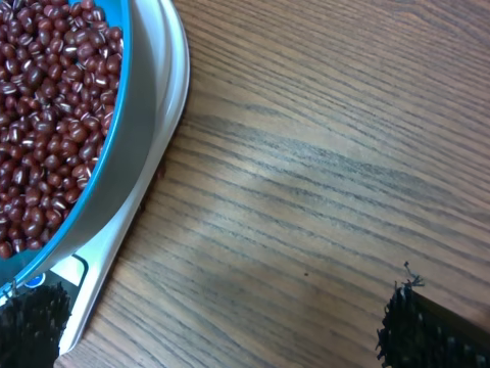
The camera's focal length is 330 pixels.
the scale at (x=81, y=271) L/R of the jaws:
left
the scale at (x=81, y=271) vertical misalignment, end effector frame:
down: 0.045 m
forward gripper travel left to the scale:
0.069 m
